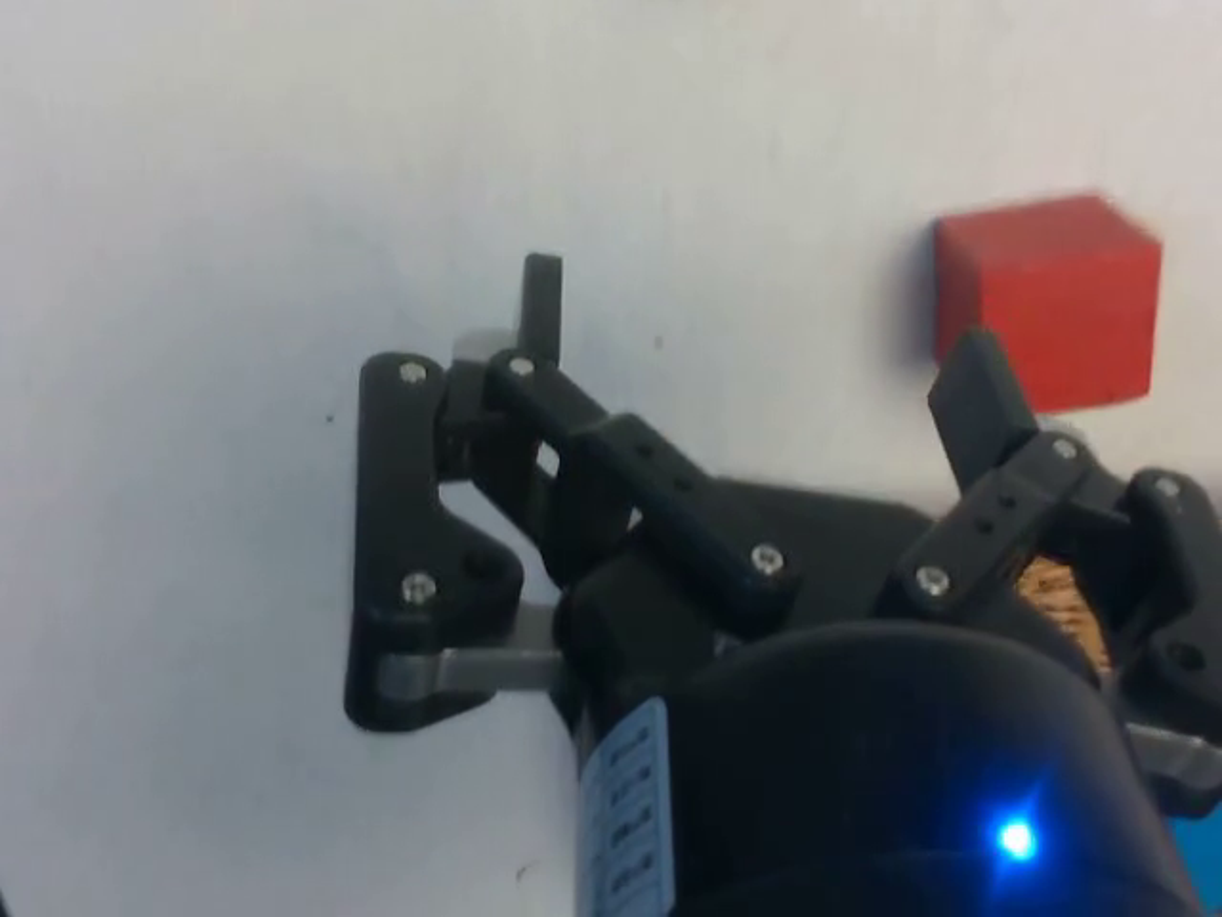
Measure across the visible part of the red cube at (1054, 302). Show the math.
True size ≈ 6.2 cm
Endpoints: (938, 302), (1156, 302)
Size in pixels = 1156 − 938 = 218 px
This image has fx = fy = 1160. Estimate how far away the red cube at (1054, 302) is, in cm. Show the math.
Depth = focal length × true size / size in pixels = 1160 × 6.2 / 218 = 33.0 cm
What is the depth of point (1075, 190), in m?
0.360
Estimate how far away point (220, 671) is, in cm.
44.2
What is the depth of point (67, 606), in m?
0.426
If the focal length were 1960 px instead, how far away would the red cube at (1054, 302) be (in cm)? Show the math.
Depth = focal length × true size / size in pixels = 1960 × 6.2 / 218 = 55.7 cm
